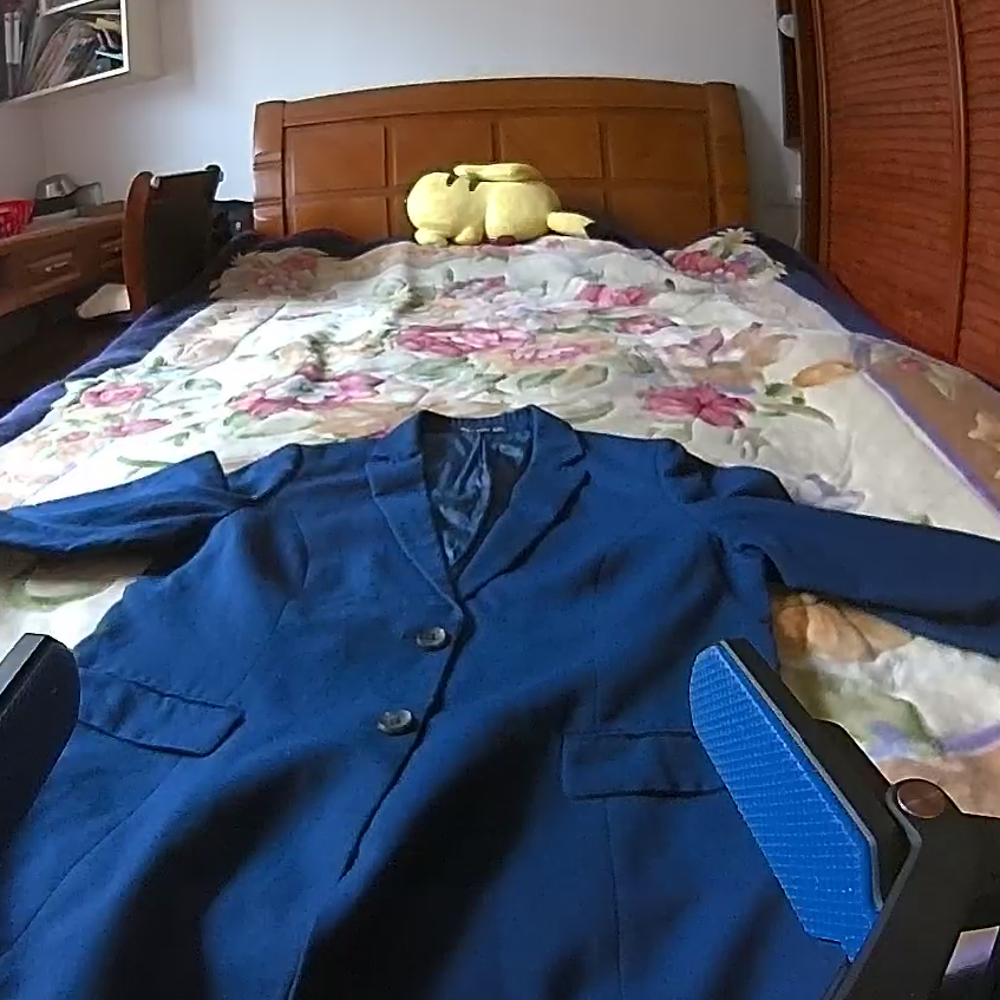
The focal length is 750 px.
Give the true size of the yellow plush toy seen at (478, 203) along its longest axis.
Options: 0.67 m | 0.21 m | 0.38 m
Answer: 0.38 m
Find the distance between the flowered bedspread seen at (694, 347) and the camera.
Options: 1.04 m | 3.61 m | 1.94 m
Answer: 1.04 m
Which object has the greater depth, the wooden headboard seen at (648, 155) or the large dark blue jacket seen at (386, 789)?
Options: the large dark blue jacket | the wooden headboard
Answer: the wooden headboard
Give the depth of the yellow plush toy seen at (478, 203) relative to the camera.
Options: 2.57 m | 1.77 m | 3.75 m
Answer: 1.77 m
